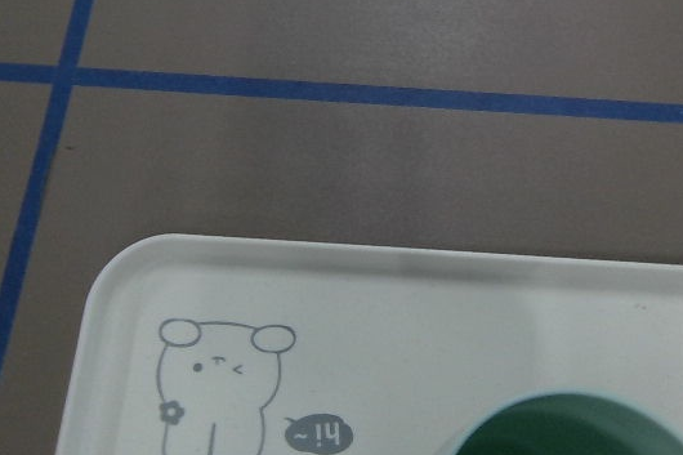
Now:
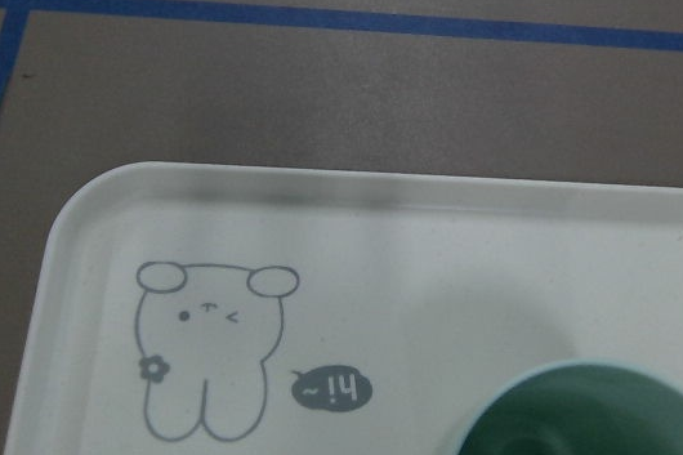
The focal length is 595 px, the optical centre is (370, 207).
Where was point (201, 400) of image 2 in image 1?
[210, 440]
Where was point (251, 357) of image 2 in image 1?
[253, 405]
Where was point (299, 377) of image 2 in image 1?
[292, 423]
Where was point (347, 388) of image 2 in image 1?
[331, 434]
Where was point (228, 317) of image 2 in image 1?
[234, 369]
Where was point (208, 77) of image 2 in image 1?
[223, 150]
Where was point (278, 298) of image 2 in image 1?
[277, 353]
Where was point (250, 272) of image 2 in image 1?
[254, 330]
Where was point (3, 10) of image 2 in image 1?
[49, 86]
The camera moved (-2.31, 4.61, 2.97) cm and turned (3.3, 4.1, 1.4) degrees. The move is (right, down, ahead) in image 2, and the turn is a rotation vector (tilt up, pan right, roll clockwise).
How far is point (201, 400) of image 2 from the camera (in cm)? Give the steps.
In image 1: (210, 440)
Lens distortion: small
Without the rotation = (210, 440) rotated by (-3.3, -4.1, -1.4) degrees = (165, 491)
Parallax in y = 491 − 400 = 91 px
Pixels from centre = 491 − 207 = 284 px
Depth = (focal length × move down − pixels from centre × move ahead) / parallax = (595 × 4.61 − 284 × 2.97) / 91 = (2742.95 − 843.48) / 91 = 1899.47 / 91 = 20.9 cm
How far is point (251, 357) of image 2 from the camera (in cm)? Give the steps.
In image 1: (253, 405)
Lens distortion: small
Without the rotation = (253, 405) rotated by (-3.3, -4.1, -1.4) degrees = (211, 451)
Parallax in y = 451 − 357 = 94 px
Pixels from centre = 451 − 207 = 244 px
Depth = (focal length × move down − pixels from centre × move ahead) / parallax = (595 × 4.61 − 244 × 2.97) / 94 = (2742.95 − 724.68) / 94 = 2018.27 / 94 = 21.5 cm
